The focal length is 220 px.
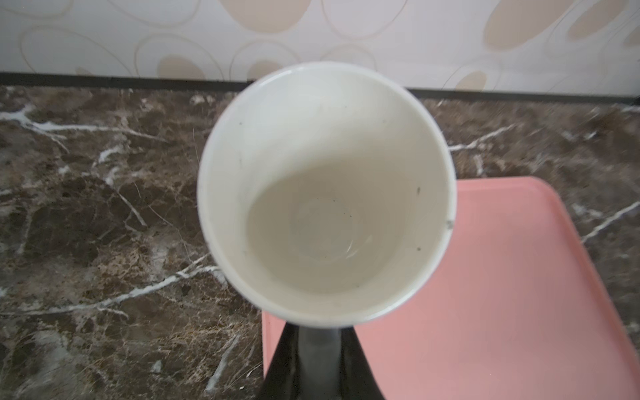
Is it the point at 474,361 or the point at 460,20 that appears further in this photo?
the point at 460,20

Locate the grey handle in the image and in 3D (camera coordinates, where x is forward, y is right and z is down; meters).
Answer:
(320,359), at (0.067, 0.001, 0.045)

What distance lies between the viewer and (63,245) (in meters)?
0.198

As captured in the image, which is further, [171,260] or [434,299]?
[434,299]

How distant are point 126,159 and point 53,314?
5.42 inches

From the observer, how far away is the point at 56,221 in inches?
8.03

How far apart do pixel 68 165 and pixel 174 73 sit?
154 mm

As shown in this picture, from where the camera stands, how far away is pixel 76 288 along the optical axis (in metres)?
0.190

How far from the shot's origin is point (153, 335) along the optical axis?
0.614ft

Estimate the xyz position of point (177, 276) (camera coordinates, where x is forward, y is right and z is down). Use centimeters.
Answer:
(20.4, -12.8, 6.5)

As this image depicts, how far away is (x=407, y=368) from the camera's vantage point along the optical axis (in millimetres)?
205

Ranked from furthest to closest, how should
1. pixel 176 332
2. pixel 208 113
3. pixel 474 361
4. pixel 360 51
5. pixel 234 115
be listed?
pixel 360 51, pixel 208 113, pixel 474 361, pixel 176 332, pixel 234 115

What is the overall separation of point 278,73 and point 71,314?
25.3cm

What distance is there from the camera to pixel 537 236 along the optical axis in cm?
27.5

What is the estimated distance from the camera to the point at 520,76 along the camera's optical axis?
1.245ft

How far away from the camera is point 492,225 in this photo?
271 millimetres

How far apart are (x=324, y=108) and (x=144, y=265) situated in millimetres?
217

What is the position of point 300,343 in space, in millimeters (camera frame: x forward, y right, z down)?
(73, -5, 44)
